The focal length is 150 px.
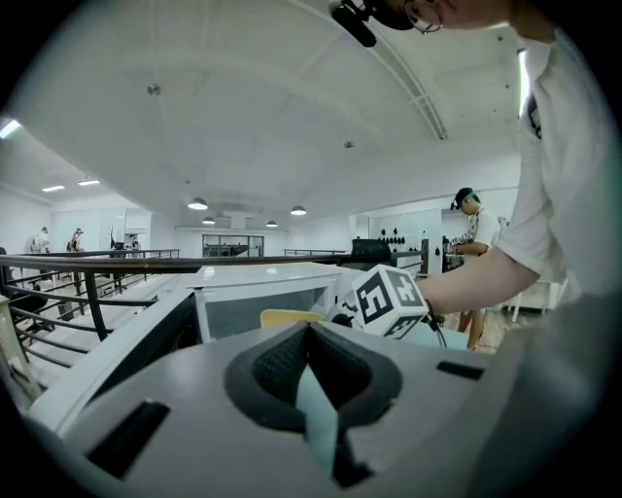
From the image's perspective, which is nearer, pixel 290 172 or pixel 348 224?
pixel 290 172

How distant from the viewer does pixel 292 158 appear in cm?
368.2

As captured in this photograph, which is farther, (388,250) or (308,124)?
(308,124)

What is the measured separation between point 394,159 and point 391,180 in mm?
580

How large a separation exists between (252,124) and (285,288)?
366.2 cm

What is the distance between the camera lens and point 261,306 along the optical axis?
18.72 inches

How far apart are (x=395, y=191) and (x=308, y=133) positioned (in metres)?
2.58

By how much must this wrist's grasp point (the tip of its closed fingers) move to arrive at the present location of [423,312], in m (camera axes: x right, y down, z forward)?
(0.127, 0.023, 0.032)

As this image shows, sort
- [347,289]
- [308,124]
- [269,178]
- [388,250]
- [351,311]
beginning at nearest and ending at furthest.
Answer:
1. [351,311]
2. [347,289]
3. [388,250]
4. [308,124]
5. [269,178]

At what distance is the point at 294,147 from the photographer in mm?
3289

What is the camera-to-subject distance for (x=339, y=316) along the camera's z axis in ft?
0.75

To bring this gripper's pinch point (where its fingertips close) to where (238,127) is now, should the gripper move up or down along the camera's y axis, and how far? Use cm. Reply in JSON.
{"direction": "up", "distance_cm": 268.2}

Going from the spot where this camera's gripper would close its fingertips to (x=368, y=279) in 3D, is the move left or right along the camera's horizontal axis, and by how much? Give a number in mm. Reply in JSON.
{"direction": "right", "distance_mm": 69}

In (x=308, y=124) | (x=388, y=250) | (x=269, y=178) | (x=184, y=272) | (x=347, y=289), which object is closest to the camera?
(x=347, y=289)

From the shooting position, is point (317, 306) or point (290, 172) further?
point (290, 172)

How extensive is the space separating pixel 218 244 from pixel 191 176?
3.26m

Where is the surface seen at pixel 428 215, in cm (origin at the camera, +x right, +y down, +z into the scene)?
(391.3, -111.5, 406.0)

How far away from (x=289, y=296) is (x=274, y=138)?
3.79m

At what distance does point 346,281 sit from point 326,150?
4.02 m

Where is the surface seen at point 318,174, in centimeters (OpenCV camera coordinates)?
(25.7, -246.3, 454.6)

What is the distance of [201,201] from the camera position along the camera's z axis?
3.23 meters

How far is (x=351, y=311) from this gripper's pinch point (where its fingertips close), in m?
0.13

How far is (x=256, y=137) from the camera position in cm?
283.2

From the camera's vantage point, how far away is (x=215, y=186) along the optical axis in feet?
14.68

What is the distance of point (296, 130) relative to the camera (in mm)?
2752

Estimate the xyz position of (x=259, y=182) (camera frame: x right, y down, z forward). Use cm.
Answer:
(-176.6, -233.0, 472.9)

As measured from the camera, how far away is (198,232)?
224.07 inches
